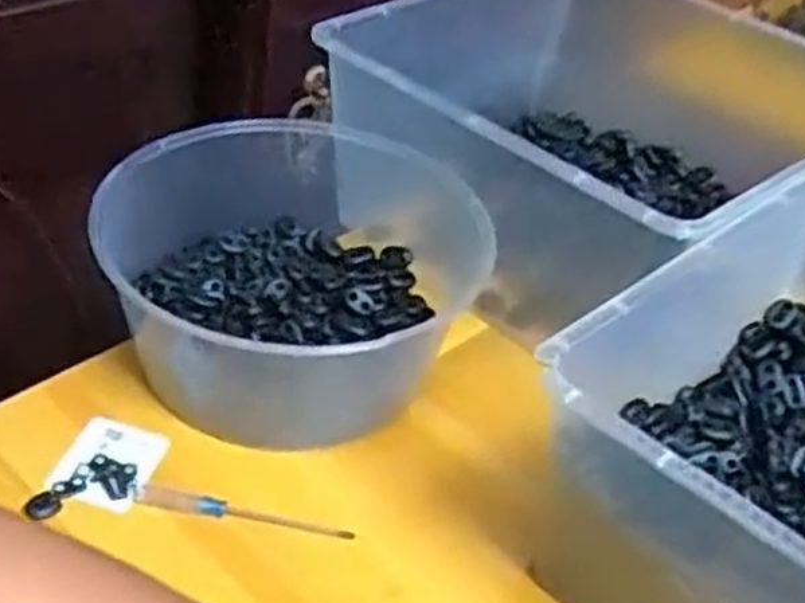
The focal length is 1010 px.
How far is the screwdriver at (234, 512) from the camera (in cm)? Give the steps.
Edge pixels: (136, 494), (355, 536)
True size across the view ≈ 11.9 cm
Size in the image = √((355 − 136)² + (536 − 494)²) = 223 px
Depth = focal length × true size / size in the image = 1010 × 11.9 / 223 = 53.9 cm
